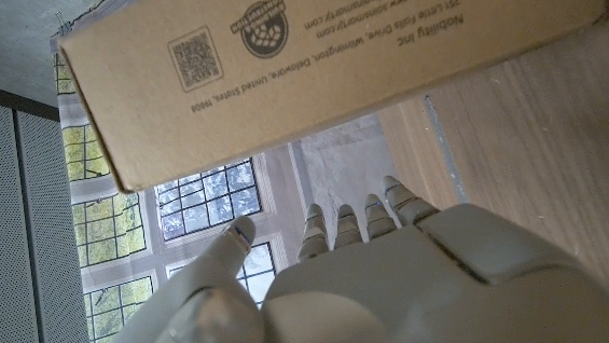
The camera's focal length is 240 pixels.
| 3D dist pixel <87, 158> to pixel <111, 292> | 37.2 centimeters. |
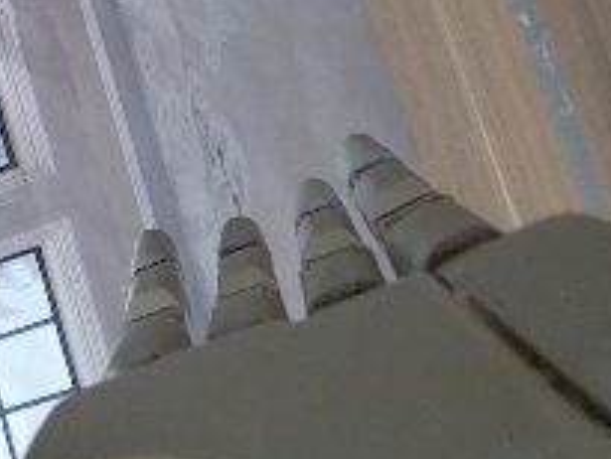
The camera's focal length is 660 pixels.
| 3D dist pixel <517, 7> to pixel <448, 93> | 12.5 centimeters. |
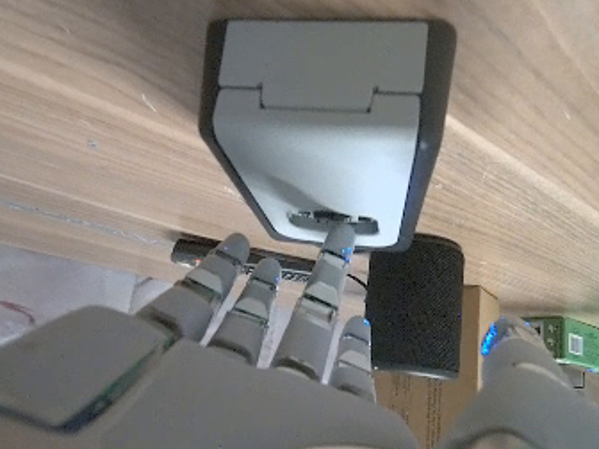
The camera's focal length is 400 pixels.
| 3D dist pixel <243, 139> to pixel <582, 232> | 24.9 centimeters. |
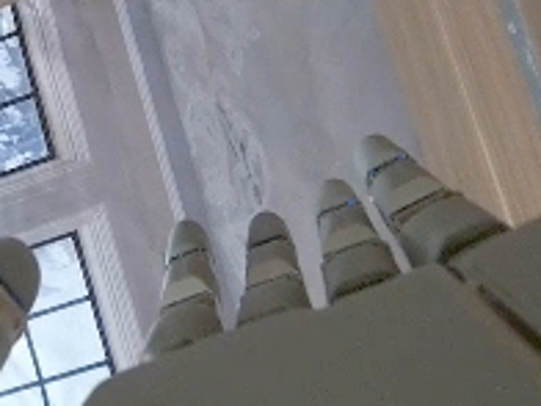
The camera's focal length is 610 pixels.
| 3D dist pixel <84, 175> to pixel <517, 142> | 35.5 centimeters. |
